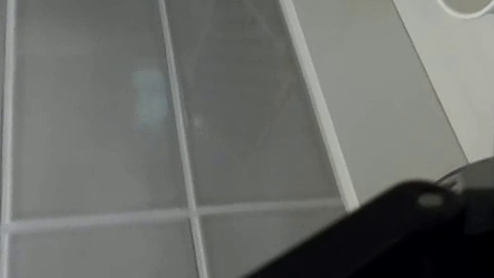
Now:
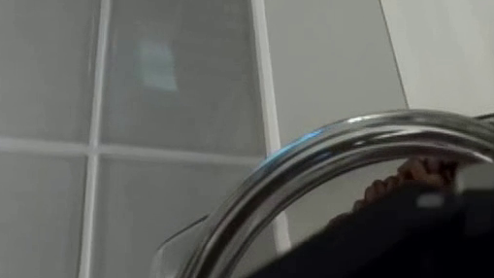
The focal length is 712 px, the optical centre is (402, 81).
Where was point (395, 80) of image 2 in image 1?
[442, 119]
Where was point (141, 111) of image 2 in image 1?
[225, 173]
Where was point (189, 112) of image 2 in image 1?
[266, 167]
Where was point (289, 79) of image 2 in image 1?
[347, 124]
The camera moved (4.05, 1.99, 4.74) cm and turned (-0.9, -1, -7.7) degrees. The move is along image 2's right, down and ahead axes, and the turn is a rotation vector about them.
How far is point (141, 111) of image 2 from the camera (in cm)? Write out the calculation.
Same point in image 1: (225, 173)
Lens distortion: small
Corrected for the turn = (225, 173) rotated by (0.9, 1, 7.7) degrees = (228, 138)
Disparity in x = 228 - 141 = 87 px
Pixels from centre = 228 - 402 = -174 px
Depth = (focal length * move right - pixels from centre * move ahead) / disparity = (712 * 4.05 - (-174) * 4.74) / 87 = (2883.6 - (-824.76)) / 87 = 3708.36 / 87 = 42.6 cm
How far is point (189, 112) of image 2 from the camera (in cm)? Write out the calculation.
Same point in image 1: (266, 167)
Lens distortion: small
Corrected for the turn = (266, 167) rotated by (0.9, 1, 7.7) degrees = (270, 137)
Disparity in x = 270 - 189 = 81 px
Pixels from centre = 270 - 402 = -132 px
Depth = (focal length * move right - pixels from centre * move ahead) / disparity = (712 * 4.05 - (-132) * 4.74) / 81 = (2883.6 - (-625.68)) / 81 = 3509.28 / 81 = 43.3 cm
